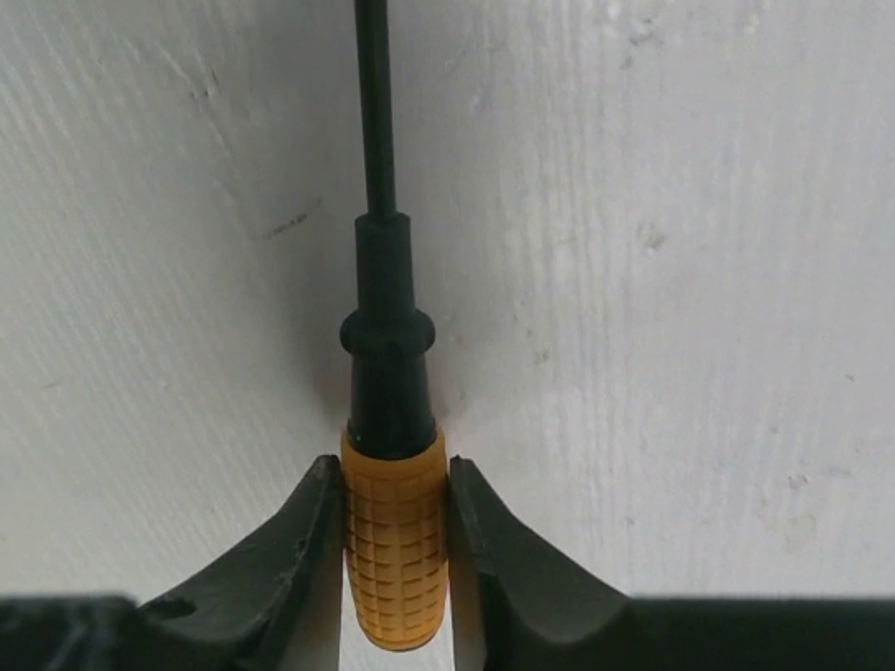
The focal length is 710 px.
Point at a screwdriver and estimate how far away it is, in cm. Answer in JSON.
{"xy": [393, 439], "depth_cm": 12.7}
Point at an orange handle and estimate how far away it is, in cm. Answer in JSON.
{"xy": [398, 488], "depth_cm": 13.1}
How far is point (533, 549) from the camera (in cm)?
9.5
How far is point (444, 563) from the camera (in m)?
0.14
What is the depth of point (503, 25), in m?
0.11
